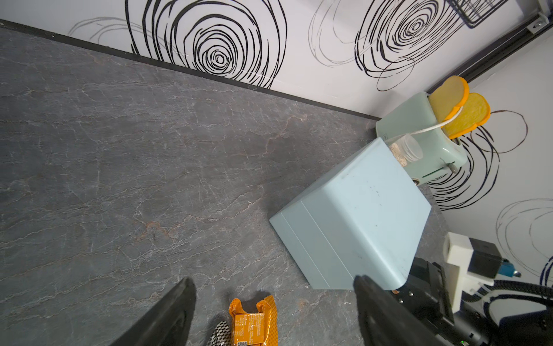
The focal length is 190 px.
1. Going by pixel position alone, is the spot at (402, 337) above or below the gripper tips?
below
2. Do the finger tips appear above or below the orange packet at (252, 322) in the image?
above
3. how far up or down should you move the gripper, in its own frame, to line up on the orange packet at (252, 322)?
down: 191 mm
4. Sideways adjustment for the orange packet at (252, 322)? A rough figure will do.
1 inch left
